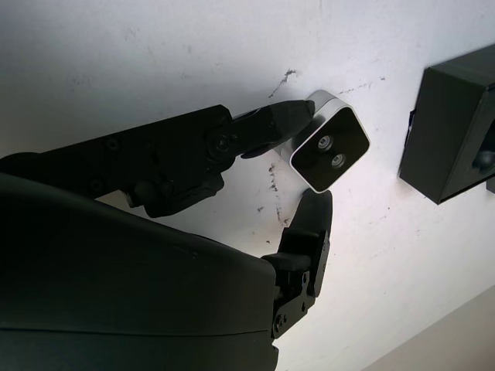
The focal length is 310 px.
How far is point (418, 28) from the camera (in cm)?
16.6
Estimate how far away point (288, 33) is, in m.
0.137
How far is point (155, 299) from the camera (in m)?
0.060
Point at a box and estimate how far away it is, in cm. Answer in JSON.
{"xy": [452, 131], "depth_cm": 18.4}
